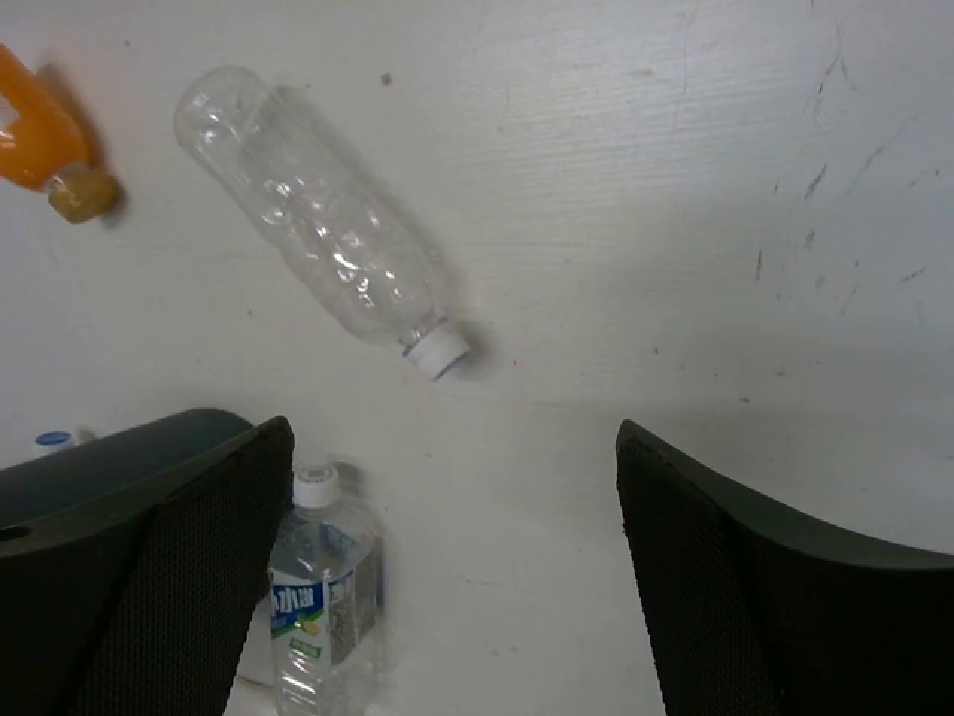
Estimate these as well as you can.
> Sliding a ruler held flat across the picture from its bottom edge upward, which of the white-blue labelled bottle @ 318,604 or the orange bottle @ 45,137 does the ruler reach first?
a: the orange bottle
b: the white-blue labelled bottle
b
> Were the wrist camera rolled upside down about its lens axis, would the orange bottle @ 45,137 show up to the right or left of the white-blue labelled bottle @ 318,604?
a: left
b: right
b
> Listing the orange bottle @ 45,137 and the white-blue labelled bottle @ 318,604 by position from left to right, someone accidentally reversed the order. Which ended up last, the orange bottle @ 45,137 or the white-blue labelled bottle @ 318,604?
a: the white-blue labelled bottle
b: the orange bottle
b
